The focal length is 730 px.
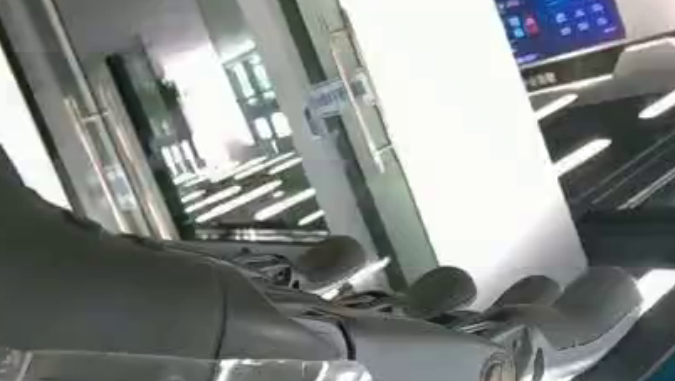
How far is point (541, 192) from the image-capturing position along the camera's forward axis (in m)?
4.066

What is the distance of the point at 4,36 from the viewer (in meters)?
3.307

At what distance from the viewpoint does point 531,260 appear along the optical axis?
13.156ft

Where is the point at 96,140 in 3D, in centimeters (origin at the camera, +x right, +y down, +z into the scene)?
(-95.4, -21.4, 309.8)

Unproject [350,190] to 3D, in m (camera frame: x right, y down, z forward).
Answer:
(0.086, -0.007, 4.309)

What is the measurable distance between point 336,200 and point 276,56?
94.0 cm

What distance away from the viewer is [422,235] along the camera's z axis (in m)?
3.689

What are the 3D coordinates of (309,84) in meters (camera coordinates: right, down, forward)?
(-0.148, -0.606, 4.161)

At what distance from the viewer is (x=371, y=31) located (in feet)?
11.484

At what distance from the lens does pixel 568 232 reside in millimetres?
4180

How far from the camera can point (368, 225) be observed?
169.31 inches

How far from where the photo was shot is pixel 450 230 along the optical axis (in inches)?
145.54

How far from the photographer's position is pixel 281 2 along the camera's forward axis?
13.269 ft
